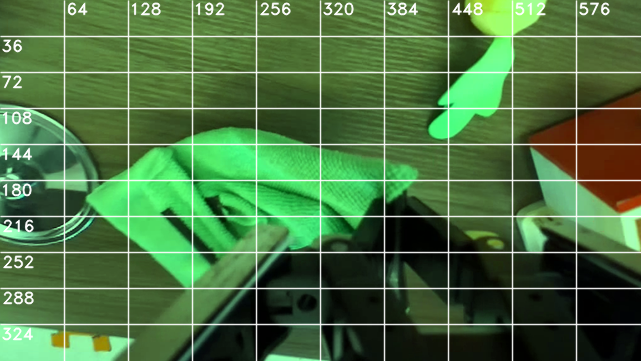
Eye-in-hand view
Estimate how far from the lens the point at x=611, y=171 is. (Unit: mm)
230

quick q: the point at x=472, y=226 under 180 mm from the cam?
No.

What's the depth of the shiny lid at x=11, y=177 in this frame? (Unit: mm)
291

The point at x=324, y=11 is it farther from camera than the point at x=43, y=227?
No.

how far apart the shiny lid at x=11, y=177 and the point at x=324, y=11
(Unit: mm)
218

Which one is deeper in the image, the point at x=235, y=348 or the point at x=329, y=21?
point at x=329, y=21

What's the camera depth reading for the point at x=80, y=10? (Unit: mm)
250

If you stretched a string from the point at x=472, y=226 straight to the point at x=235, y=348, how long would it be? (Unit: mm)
270

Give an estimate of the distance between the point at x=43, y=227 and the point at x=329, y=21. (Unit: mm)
230

